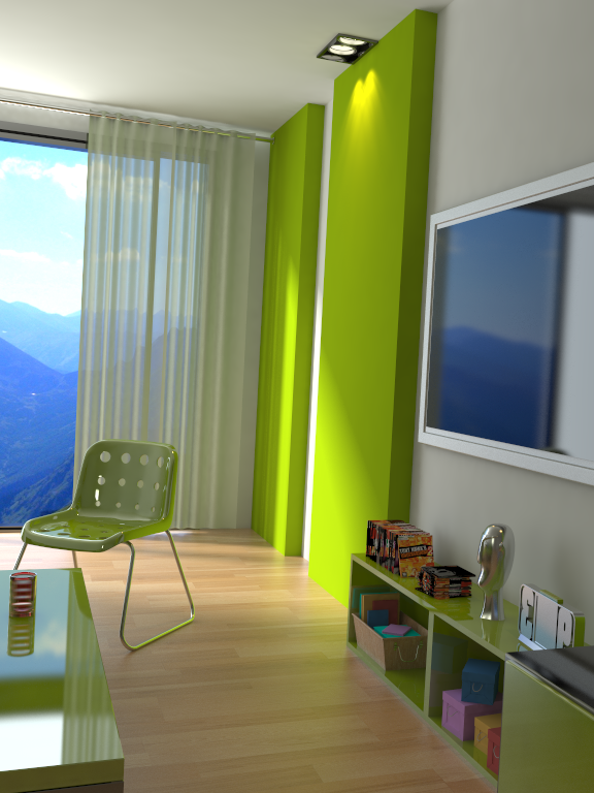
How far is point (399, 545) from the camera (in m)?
3.466
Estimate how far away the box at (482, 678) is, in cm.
287.5
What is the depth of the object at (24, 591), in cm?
274.1
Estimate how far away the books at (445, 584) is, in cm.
316.3
